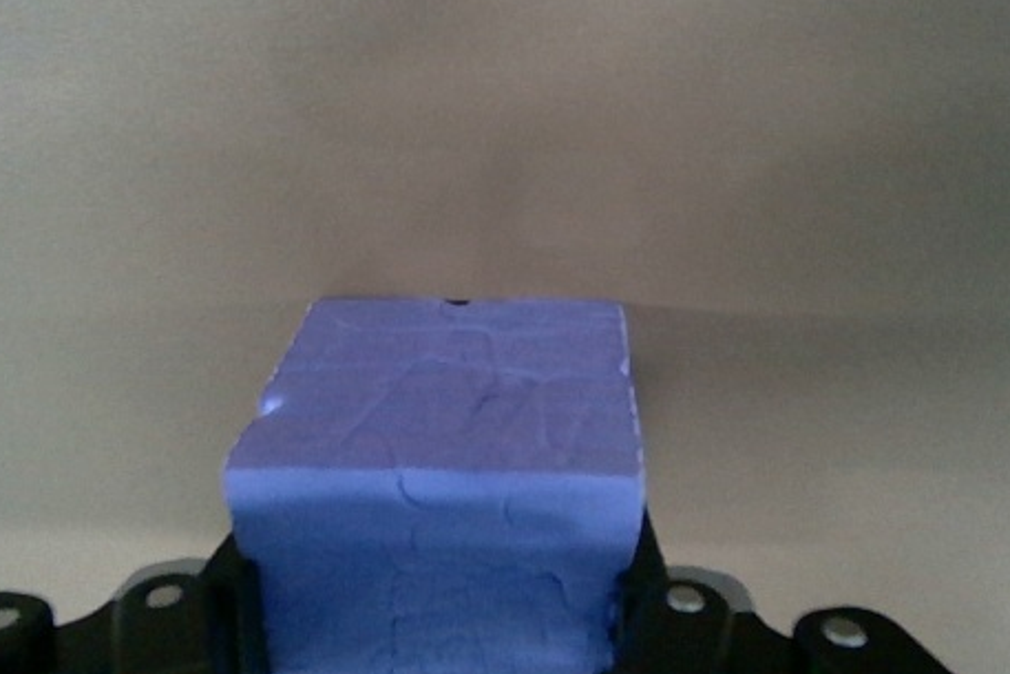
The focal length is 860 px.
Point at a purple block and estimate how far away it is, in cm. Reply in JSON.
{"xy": [434, 478], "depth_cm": 11.5}
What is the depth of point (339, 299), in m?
0.17
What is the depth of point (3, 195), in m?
0.16
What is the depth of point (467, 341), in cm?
14.8
